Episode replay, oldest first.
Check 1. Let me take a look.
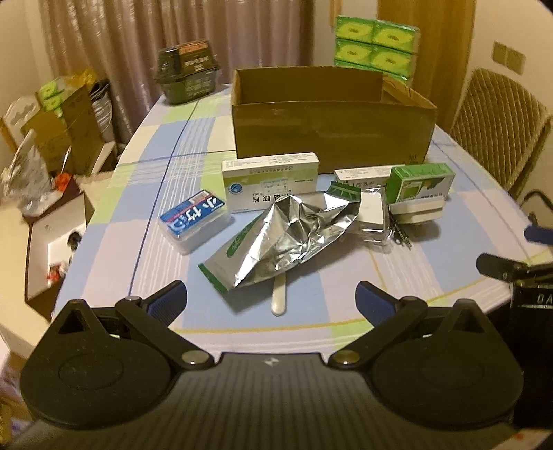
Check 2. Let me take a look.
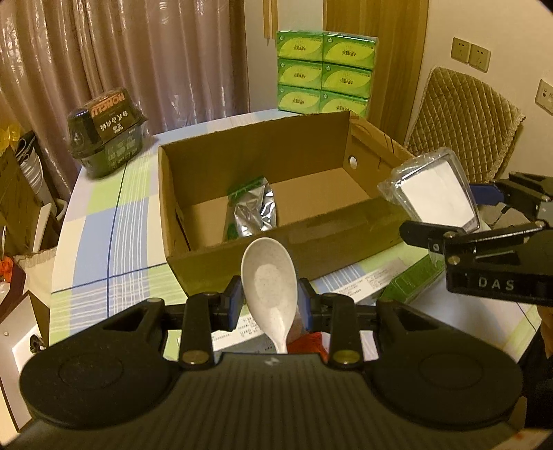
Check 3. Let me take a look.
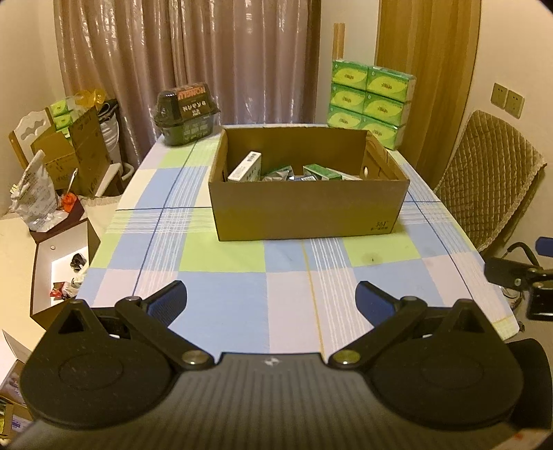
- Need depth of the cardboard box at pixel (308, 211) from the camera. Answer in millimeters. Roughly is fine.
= 419
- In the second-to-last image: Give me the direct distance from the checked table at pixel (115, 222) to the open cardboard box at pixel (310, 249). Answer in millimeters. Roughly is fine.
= 361
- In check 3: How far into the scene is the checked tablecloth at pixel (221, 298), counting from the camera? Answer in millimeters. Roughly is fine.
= 372
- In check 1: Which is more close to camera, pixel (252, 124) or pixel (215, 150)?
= pixel (252, 124)
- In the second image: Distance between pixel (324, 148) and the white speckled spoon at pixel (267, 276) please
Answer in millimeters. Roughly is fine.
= 359
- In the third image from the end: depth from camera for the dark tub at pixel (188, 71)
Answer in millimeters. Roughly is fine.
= 611
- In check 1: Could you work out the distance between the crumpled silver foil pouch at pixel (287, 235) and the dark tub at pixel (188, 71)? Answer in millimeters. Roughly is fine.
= 609
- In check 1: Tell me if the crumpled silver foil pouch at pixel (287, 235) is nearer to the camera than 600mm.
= Yes.
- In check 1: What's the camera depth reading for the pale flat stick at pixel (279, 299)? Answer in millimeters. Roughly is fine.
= 252
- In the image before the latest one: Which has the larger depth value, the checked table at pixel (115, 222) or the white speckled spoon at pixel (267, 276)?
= checked table
